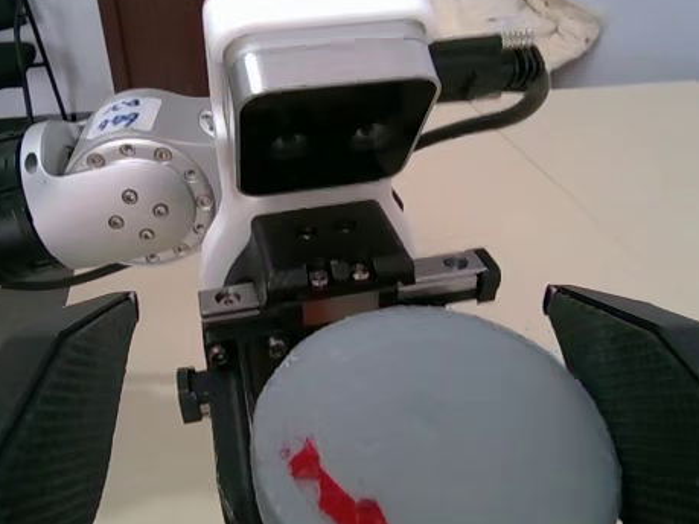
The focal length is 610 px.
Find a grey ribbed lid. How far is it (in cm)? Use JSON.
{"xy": [436, 456], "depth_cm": 7.5}
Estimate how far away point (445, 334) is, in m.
0.091
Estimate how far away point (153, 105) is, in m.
0.222
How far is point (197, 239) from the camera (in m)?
0.230
